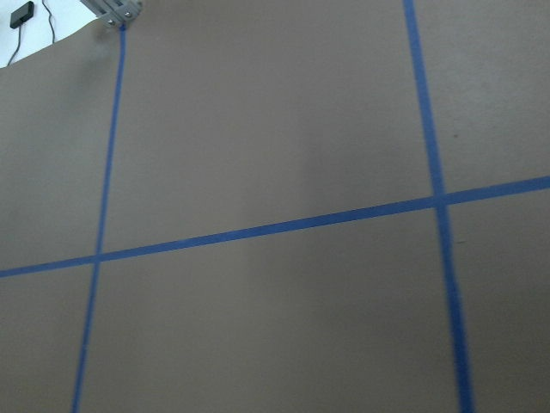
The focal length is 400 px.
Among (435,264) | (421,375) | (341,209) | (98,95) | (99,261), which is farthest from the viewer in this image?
(98,95)

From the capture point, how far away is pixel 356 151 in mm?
380

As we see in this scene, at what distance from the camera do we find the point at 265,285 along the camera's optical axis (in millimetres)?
367

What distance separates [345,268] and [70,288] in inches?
11.90

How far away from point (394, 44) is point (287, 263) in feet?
0.810

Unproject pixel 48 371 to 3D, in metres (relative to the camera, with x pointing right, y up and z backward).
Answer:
(-0.236, -0.173, -0.411)

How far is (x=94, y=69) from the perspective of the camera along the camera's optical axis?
1.749ft

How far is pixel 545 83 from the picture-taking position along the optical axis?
345 millimetres

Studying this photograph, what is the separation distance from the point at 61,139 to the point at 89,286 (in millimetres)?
206

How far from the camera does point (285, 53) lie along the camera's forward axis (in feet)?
1.450

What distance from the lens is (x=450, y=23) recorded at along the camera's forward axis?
39.1 cm

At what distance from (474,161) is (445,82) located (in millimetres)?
84

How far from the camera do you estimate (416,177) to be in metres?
0.355

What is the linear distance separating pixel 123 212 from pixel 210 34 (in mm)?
239

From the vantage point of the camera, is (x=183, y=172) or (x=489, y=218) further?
(x=183, y=172)

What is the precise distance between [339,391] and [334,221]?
14.3cm

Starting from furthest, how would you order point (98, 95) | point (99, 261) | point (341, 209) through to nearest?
point (98, 95) > point (99, 261) > point (341, 209)

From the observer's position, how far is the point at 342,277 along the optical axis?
348mm

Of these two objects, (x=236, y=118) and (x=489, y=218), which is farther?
(x=236, y=118)

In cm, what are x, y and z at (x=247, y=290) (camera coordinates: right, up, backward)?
(-2.6, -8.0, -37.1)

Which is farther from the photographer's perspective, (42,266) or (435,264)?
(42,266)

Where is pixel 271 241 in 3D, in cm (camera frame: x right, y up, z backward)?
(-0.4, -3.5, -37.9)

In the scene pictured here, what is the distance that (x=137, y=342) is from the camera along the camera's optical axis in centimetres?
39.0
